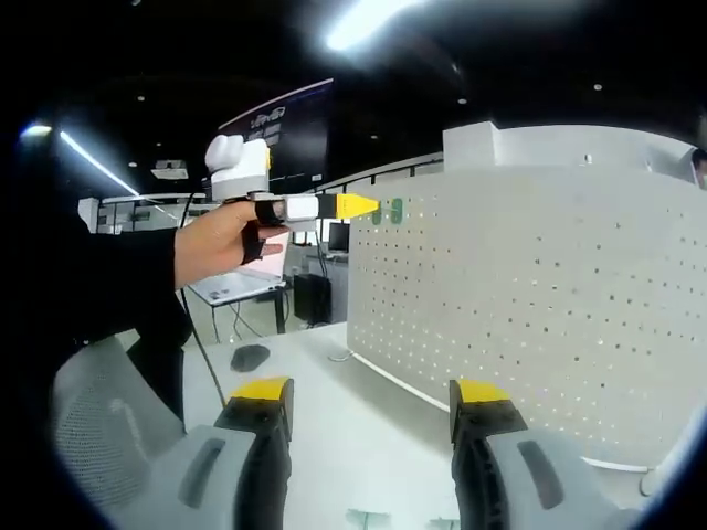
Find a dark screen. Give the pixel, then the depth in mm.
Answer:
(293,127), 582 mm

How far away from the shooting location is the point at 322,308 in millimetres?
2606

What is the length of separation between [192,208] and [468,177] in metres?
6.15

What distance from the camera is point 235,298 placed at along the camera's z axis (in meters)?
0.57

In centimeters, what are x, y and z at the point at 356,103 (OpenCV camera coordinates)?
(-15.3, -217.6, 245.4)

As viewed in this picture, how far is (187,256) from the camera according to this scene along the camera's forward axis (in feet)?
0.62

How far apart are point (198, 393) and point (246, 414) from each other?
0.37 meters

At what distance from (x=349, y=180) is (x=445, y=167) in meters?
2.88

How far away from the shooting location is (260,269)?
77.0 cm

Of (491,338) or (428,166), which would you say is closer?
(491,338)

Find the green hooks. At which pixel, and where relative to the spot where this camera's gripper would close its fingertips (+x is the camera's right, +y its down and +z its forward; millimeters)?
[394, 211], offset (35, -158, 262)

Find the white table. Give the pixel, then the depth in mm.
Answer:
(331, 387), 389 mm

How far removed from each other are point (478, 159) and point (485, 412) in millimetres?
2933

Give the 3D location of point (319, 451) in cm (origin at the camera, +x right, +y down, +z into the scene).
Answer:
(-6.3, 23.5, 23.4)

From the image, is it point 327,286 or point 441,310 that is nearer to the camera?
point 441,310

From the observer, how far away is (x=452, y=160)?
8.624 ft

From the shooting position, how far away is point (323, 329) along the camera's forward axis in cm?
66.0

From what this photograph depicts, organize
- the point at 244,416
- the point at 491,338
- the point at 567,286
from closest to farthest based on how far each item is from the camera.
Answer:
the point at 244,416, the point at 567,286, the point at 491,338

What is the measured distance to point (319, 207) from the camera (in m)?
0.24

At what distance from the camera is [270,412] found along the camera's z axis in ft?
0.24
